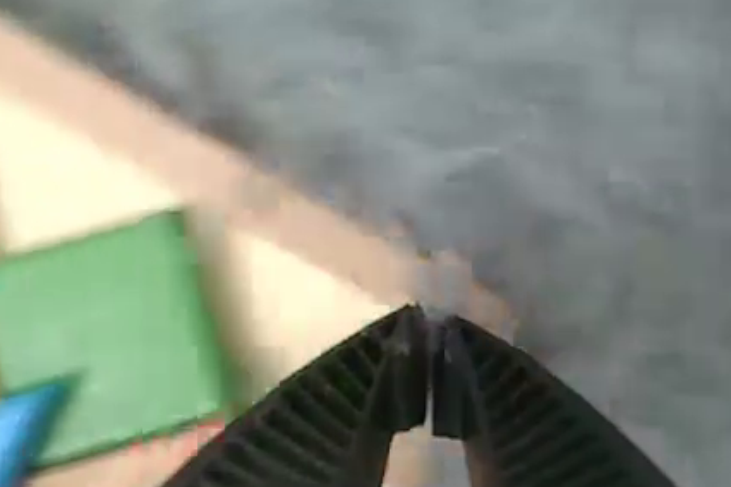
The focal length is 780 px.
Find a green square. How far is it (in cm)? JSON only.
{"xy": [103, 330], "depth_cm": 13.4}
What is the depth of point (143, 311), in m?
0.13
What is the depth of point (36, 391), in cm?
13.3
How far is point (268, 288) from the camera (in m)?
0.14
